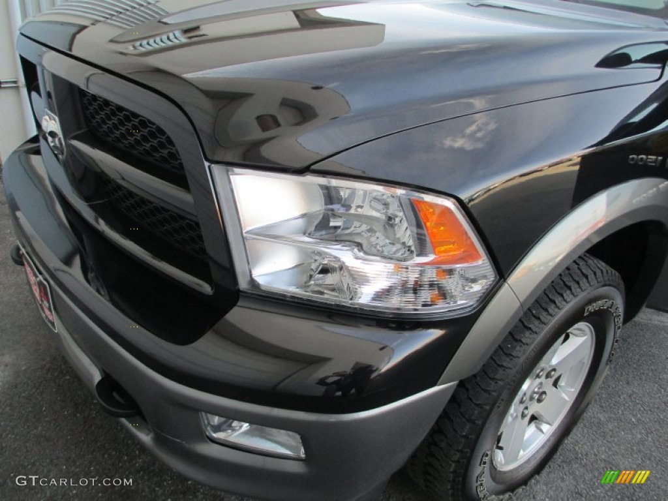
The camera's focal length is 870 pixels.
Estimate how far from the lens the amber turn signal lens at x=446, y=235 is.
around 1.44 m
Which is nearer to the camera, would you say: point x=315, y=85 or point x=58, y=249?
point x=315, y=85
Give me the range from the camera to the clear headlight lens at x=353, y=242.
around 1.44 m
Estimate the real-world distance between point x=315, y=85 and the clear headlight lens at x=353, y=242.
around 0.27 m
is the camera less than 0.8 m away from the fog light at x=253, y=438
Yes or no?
no
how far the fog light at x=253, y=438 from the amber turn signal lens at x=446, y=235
around 0.49 m
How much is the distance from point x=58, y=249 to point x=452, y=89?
around 0.84 m
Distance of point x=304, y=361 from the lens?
around 1.41 m
